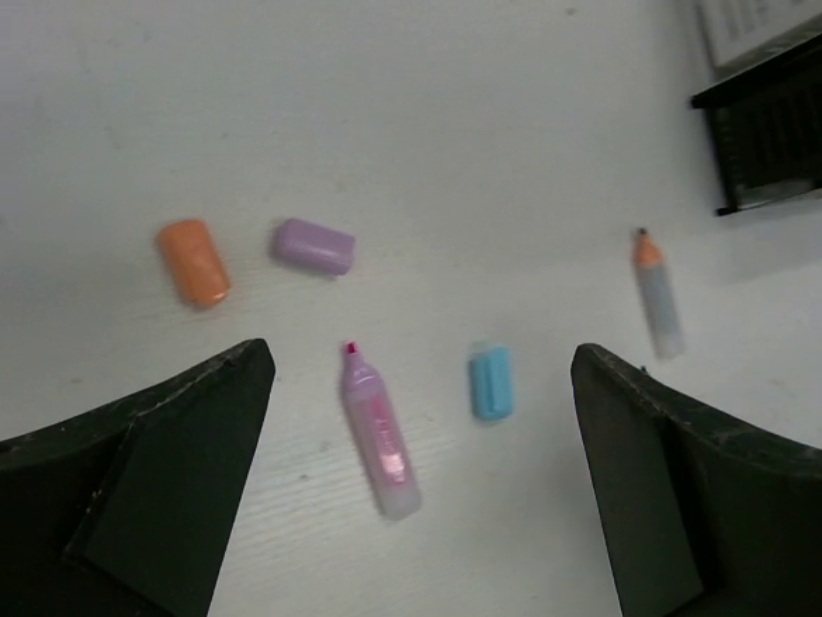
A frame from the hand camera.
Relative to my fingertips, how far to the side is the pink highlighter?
Left by 1.3 inches
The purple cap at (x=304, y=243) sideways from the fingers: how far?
Left by 2.7 inches
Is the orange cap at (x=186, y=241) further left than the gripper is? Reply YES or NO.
YES
